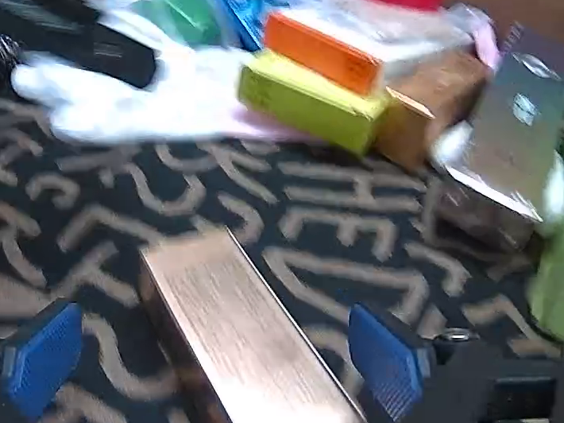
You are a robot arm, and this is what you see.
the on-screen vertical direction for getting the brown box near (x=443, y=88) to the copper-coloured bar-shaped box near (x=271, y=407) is down
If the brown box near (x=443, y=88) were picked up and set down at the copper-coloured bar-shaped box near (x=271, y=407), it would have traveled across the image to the left.
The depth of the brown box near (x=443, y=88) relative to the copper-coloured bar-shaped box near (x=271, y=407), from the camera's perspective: farther.
